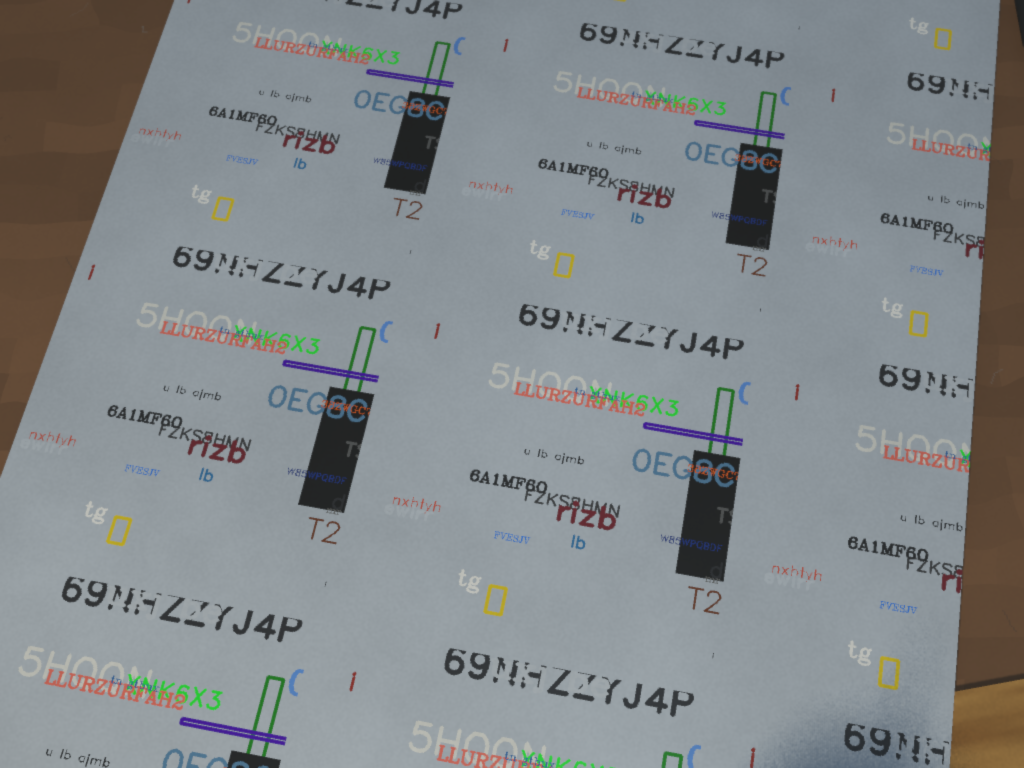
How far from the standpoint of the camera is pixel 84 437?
33.3 cm

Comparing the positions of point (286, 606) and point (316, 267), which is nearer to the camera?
point (286, 606)

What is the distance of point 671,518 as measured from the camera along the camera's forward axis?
1.064 feet

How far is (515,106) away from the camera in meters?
0.37

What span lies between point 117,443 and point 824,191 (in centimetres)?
17.7

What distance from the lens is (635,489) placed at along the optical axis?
0.33 metres

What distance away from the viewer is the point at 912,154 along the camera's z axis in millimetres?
364

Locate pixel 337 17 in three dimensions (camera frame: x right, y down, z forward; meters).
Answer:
(-0.045, -0.094, 0.383)

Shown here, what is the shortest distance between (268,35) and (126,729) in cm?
17.8

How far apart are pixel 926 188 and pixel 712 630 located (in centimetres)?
12.4

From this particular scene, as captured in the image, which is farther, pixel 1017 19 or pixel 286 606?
pixel 1017 19

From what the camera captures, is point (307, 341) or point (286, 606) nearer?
point (286, 606)

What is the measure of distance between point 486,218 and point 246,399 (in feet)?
0.24

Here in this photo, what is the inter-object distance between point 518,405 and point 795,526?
0.07 metres

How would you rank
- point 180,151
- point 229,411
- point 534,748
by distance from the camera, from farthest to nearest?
point 180,151 → point 229,411 → point 534,748

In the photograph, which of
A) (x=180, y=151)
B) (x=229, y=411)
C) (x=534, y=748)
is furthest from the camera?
(x=180, y=151)

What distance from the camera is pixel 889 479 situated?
1.076ft

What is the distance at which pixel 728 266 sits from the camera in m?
0.35

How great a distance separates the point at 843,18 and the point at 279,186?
15.0 cm

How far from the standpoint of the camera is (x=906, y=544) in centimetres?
32.1

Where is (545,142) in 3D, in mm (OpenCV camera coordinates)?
(8, -59, 366)

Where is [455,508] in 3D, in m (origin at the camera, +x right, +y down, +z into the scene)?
(-0.012, 0.027, 0.325)

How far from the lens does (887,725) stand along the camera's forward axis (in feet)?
1.00
